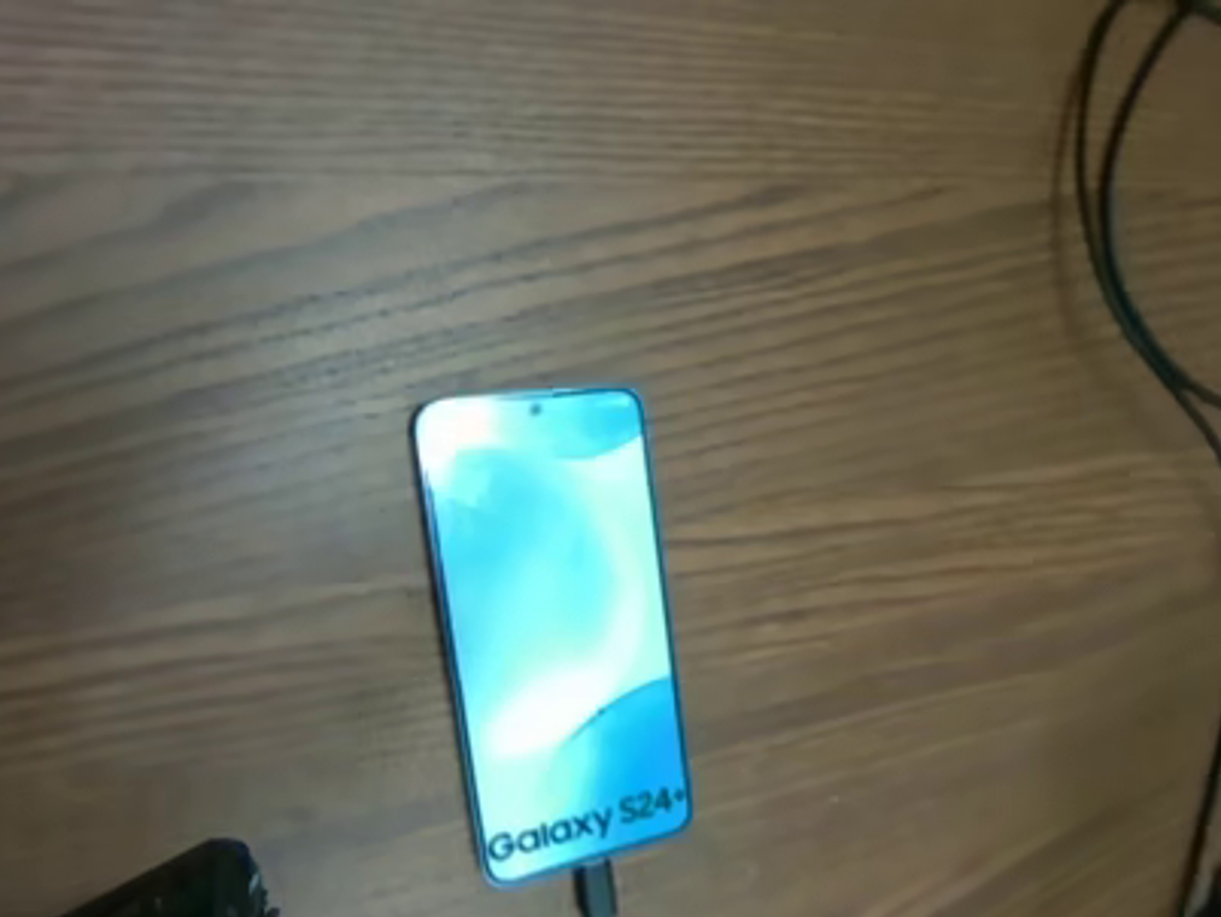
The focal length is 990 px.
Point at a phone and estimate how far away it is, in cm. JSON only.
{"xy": [536, 469], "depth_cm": 31.8}
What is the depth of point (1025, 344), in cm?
42.4
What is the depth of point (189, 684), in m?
0.283
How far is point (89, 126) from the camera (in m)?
0.264
